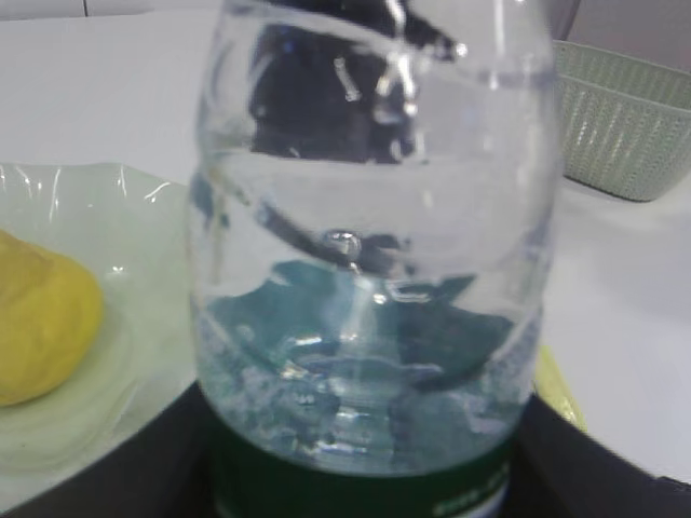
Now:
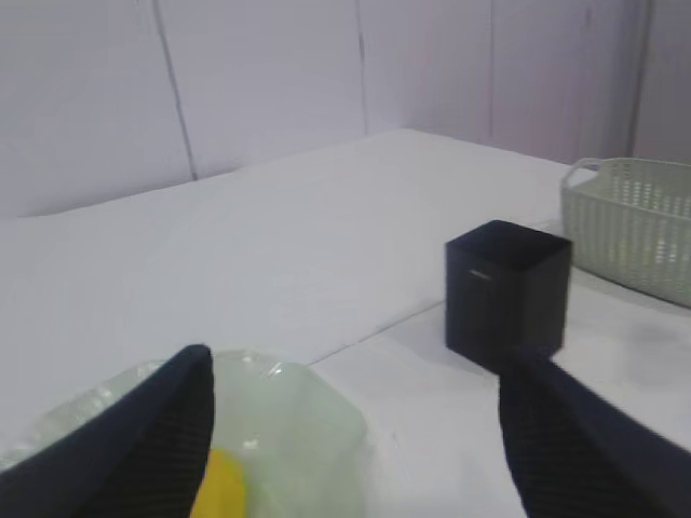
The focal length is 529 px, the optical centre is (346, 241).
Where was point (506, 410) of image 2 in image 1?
on the gripper
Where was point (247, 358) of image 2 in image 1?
[124, 174]
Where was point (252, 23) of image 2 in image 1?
out of view
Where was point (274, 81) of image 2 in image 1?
out of view
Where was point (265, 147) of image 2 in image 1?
out of view
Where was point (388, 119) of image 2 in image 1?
out of view
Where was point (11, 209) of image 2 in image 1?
out of view
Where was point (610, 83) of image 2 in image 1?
out of view
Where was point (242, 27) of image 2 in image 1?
out of view
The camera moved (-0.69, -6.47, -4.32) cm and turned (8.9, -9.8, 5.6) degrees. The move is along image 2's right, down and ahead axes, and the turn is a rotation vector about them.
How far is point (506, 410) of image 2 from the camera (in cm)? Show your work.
Same point in image 1: it moves with the camera, so can't triangulate
Estimated depth ≈ 11.4 cm
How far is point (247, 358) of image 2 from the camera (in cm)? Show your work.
Same point in image 1: (124, 174)
Lens distortion: small
With the camera's turn undone = (124, 174) rotated by (-8.9, 9.8, -5.6) degrees = (224, 274)
Disparity in y = 274 − 358 = -84 px
Pixels from centre = 274 − 241 = 33 px
Depth = (focal length × move down − pixels from centre × move ahead) / disparity = (529 × (-6.47) − 33 × (-4.32)) / (-84) = (-3422.63 − (-142.56)) / (-84) = -3280.07 / (-84) = 39.0 cm
